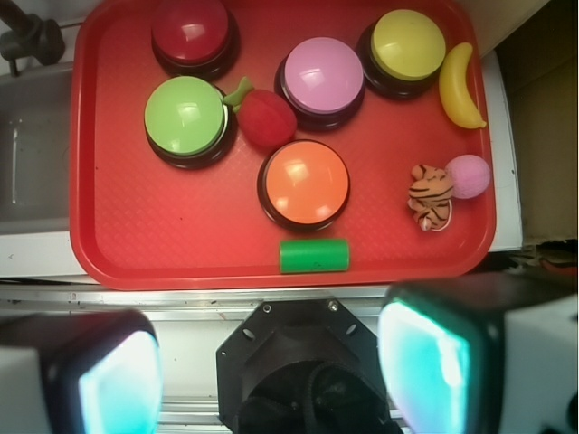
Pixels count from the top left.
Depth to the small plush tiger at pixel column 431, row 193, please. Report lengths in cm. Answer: 25.1 cm
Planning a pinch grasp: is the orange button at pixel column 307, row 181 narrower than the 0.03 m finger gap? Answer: no
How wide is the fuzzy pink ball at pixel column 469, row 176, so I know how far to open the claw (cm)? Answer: 3.6 cm
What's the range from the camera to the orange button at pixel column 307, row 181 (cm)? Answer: 26.1 cm
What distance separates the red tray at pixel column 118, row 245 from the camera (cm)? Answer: 29.3 cm
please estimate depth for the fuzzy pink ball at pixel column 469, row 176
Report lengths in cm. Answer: 25.9 cm
